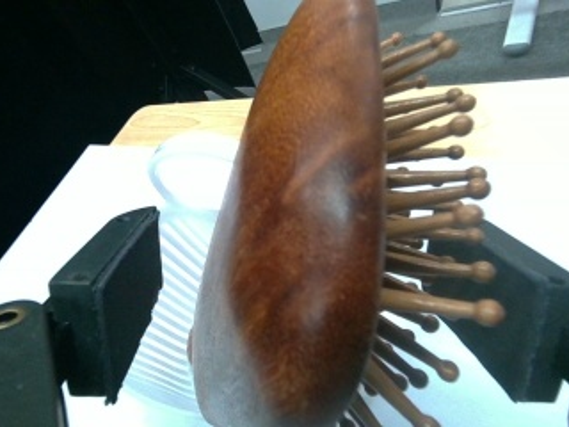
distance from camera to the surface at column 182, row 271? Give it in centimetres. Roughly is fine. 23 centimetres.
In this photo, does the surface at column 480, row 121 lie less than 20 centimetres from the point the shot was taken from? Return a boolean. False
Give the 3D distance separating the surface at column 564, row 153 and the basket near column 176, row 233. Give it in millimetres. 256 millimetres.
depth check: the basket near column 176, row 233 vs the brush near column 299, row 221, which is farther The basket.
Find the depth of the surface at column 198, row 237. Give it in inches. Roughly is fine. 9 inches.
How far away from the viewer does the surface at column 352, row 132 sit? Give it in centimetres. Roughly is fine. 6 centimetres.
